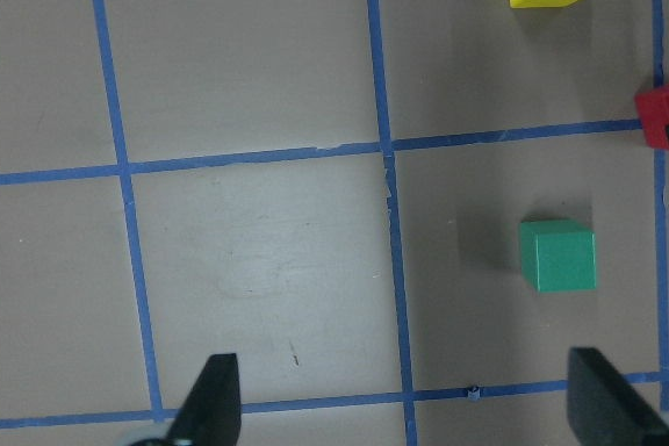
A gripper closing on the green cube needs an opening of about 60 mm.
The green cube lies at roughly 446 mm from the camera.
